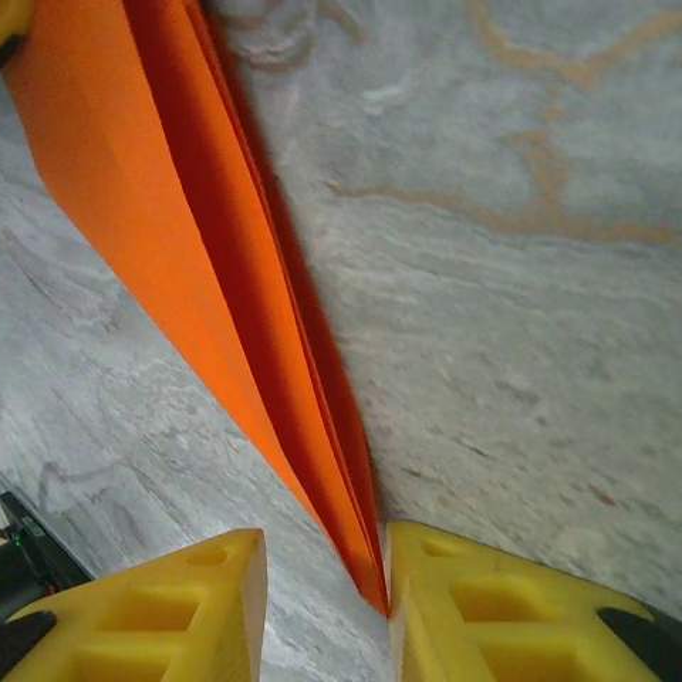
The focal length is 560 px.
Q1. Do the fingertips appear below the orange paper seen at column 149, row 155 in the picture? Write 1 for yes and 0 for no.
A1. 1.

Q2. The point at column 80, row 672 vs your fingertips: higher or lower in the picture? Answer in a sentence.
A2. The point at column 80, row 672 is lower in the picture.

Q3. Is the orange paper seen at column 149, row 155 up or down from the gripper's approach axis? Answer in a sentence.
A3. The gripper should go up.

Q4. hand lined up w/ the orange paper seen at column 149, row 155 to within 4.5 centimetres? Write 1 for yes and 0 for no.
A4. 0

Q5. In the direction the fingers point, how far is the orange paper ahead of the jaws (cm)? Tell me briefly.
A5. The orange paper: 3.5 centimetres.

